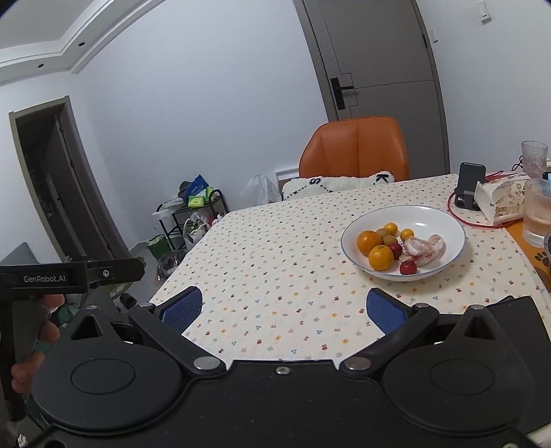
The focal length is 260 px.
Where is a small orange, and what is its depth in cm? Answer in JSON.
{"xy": [368, 238], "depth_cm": 39.5}
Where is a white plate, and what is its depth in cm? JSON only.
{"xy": [427, 221], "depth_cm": 41.5}
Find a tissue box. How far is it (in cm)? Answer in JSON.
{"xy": [500, 198], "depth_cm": 33.4}
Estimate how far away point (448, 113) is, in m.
1.42
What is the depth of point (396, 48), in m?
1.35
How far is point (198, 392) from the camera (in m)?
0.05
